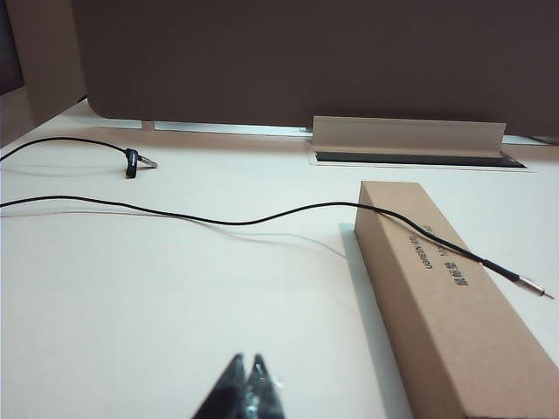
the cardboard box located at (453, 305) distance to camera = 26.5 cm.
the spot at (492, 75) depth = 74.8 cm.
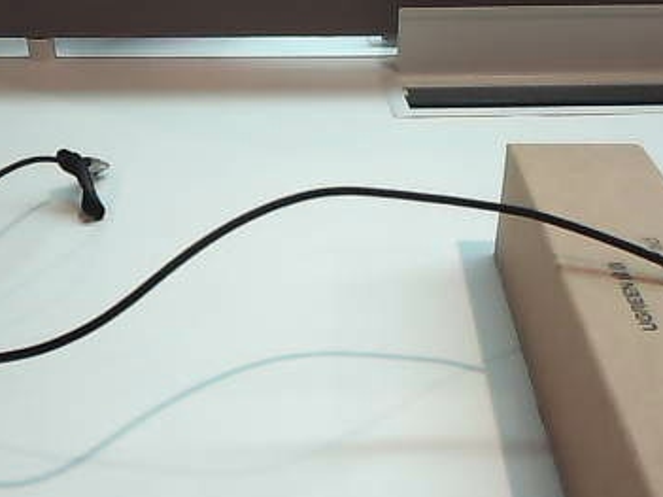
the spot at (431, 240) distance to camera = 48.9 cm.
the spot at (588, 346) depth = 29.4 cm.
